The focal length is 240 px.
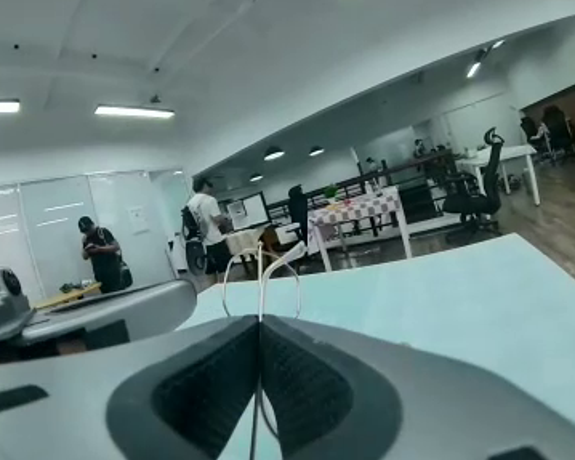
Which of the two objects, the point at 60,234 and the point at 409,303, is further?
the point at 60,234

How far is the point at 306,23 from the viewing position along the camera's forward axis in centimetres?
284.9

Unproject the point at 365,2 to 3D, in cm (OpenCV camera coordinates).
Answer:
(118.0, -306.5, 244.1)

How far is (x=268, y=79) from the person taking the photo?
3.42 m

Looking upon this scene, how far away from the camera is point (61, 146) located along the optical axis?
8.612ft

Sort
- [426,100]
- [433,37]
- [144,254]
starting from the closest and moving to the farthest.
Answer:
[433,37] → [144,254] → [426,100]

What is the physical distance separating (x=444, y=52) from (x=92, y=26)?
169.00 inches

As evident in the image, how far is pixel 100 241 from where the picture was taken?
260.5 cm

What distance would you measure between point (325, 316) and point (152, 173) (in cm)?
445.5

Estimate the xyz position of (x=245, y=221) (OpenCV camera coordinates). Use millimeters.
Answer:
(-587, -109, 3382)

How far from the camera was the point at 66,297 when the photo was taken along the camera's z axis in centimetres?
198.2

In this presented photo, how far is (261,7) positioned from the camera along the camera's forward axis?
242.2 cm

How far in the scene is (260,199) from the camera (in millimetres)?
3160

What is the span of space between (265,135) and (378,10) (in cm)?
253.5

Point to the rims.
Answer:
(265, 274)

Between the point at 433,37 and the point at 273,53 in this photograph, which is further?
the point at 273,53

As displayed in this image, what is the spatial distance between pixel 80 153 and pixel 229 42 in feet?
9.69

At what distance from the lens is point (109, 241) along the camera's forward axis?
2743 mm
